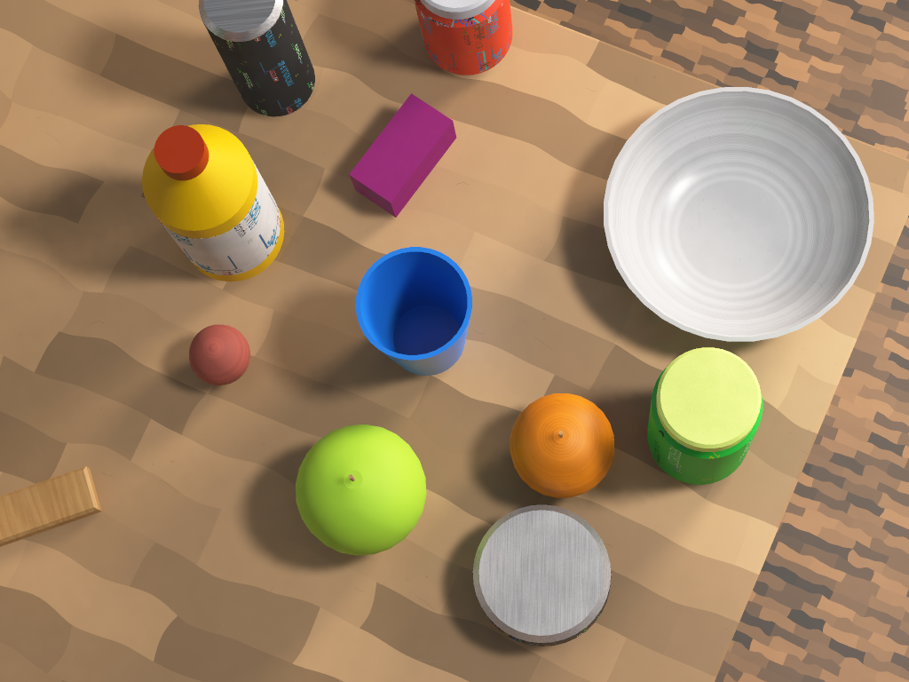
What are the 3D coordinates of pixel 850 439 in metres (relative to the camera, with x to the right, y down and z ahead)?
(0.457, 0.113, 2.031)

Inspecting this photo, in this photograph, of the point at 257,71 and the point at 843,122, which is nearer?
the point at 257,71

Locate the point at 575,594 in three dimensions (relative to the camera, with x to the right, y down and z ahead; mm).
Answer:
(74, 155, 1076)

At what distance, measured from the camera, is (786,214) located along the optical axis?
1.157m

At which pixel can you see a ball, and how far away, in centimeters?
(219,354), 112.8 centimeters

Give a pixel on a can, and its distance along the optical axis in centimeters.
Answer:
(261, 52), 110.2 centimeters

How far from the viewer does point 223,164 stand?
41.72 inches

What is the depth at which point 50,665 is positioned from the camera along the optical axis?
1.126m

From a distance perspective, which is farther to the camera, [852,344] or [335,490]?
[852,344]

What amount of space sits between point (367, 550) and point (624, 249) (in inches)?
9.97

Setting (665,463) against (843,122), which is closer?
(665,463)

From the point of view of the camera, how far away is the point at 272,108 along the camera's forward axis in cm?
118.8

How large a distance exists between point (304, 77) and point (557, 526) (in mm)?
344

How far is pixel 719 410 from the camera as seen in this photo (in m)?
1.014

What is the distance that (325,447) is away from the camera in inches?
42.52

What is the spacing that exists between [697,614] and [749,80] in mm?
1174

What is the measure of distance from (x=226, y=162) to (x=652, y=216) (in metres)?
0.285

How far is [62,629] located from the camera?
1.131 metres

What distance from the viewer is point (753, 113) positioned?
1.149 m
